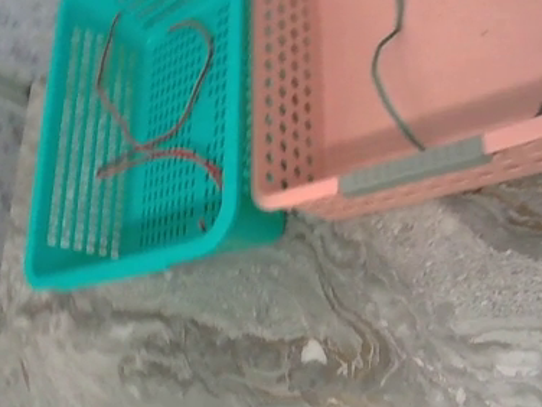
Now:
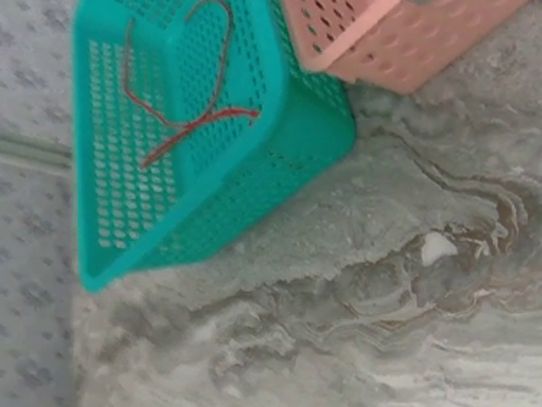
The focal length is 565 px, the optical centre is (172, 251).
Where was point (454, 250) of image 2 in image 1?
[325, 360]
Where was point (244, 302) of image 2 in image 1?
[160, 323]
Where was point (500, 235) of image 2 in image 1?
[357, 365]
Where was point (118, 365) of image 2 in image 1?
[38, 325]
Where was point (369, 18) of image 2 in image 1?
[313, 191]
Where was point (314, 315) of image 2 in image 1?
[212, 360]
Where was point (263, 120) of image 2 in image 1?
[210, 239]
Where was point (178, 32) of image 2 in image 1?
[159, 37]
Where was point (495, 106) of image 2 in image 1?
[385, 265]
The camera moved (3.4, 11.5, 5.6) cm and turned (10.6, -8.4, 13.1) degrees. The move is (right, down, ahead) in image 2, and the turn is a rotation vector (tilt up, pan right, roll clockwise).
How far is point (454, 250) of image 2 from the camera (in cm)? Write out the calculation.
In image 1: (325, 360)
Lens distortion: small
With the camera's turn undone = (325, 360) rotated by (-10.6, 8.4, -13.1) degrees = (465, 430)
Disparity in y = 430 - 250 = 180 px
Pixels from centre = 430 - 251 = 179 px
Depth = (focal length * move down - pixels from centre * move ahead) / disparity = (565 * 11.5 - 179 * 5.6) / 180 = (6497.5 - 1002.4) / 180 = 5495.1 / 180 = 30.5 cm
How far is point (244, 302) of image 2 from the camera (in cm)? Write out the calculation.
In image 1: (160, 323)
Lens distortion: small
With the camera's turn undone = (160, 323) rotated by (-10.6, 8.4, -13.1) degrees = (274, 425)
Disparity in y = 425 - 302 = 123 px
Pixels from centre = 425 - 251 = 174 px
Depth = (focal length * move down - pixels from centre * move ahead) / disparity = (565 * 11.5 - 174 * 5.6) / 123 = (6497.5 - 974.4) / 123 = 5523.1 / 123 = 44.9 cm
